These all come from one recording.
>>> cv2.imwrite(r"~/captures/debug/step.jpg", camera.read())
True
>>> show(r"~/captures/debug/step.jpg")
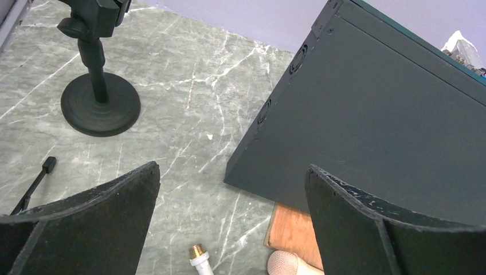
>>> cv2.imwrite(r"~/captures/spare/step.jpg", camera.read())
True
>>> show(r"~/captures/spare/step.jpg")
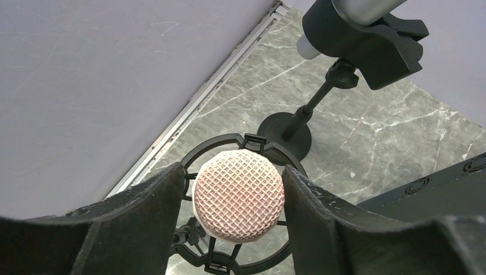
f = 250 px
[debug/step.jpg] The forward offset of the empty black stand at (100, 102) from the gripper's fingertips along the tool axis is 197 mm.
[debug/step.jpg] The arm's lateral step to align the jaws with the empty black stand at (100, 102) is 212 mm to the left.
